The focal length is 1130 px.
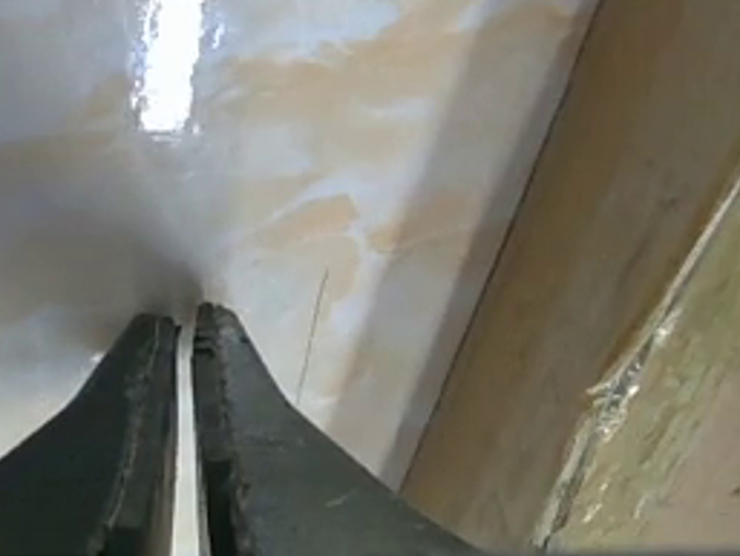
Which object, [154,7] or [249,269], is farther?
[249,269]

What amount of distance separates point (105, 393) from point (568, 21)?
3.12 inches

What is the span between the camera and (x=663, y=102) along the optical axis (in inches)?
5.55

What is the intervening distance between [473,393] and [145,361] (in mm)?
70

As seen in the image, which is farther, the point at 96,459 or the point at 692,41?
the point at 692,41

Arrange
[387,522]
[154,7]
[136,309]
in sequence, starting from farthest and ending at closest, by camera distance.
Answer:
[136,309] → [154,7] → [387,522]

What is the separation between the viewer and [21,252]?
0.429ft

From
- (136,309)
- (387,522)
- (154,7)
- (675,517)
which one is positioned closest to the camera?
(387,522)

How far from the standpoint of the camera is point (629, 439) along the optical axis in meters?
0.159

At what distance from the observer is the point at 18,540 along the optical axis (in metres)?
0.074

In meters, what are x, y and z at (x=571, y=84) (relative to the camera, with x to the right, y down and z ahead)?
(0.026, -0.026, 0.156)

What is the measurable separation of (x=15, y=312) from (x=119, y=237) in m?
0.016

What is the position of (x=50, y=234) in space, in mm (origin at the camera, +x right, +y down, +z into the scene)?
(-38, -5, 131)

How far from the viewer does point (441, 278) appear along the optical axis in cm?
16.9

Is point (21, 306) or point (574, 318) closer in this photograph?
point (21, 306)

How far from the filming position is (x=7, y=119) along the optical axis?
0.119m

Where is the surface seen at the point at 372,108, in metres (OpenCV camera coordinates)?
(0.000, -0.021, 0.143)

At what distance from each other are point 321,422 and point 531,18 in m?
0.068

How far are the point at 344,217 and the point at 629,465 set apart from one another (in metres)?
0.052

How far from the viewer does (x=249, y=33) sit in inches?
5.03

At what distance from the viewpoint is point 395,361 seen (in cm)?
17.6

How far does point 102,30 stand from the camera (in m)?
0.118

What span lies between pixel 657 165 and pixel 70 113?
0.070m
